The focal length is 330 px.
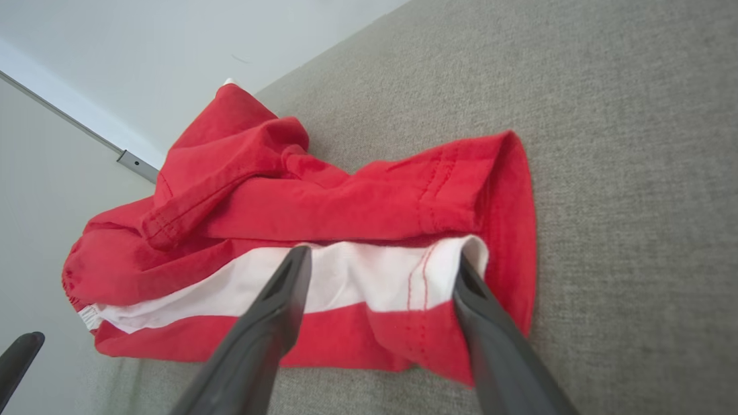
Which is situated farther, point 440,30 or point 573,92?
point 440,30

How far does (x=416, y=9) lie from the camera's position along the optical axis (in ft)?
0.872

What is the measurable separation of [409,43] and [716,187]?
19.8 cm

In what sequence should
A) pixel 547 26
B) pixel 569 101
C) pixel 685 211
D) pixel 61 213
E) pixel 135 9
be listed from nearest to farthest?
pixel 685 211 → pixel 569 101 → pixel 547 26 → pixel 135 9 → pixel 61 213

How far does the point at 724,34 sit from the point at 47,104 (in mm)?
1125

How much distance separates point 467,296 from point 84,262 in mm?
252

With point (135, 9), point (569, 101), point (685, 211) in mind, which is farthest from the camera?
point (135, 9)

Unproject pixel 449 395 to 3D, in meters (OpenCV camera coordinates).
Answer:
(0.025, 0.060, 0.097)

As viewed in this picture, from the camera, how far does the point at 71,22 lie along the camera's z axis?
66.9cm

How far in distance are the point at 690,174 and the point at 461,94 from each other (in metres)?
0.102

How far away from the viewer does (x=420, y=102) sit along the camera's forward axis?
18.5 cm

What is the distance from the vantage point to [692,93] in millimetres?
95

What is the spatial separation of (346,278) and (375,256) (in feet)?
0.055

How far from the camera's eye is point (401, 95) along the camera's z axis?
0.203 m

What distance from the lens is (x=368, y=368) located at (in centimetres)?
12.0

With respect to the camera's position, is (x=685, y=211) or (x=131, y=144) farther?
(x=131, y=144)

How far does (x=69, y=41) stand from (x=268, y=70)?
0.427 meters

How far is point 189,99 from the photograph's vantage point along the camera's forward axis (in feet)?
2.511

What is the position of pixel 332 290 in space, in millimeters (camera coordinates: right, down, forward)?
(-15, 34, 135)

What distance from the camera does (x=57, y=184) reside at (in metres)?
0.821

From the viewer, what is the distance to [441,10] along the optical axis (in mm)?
238

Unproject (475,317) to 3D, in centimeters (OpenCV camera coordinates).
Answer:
(2.6, 2.6, 7.6)
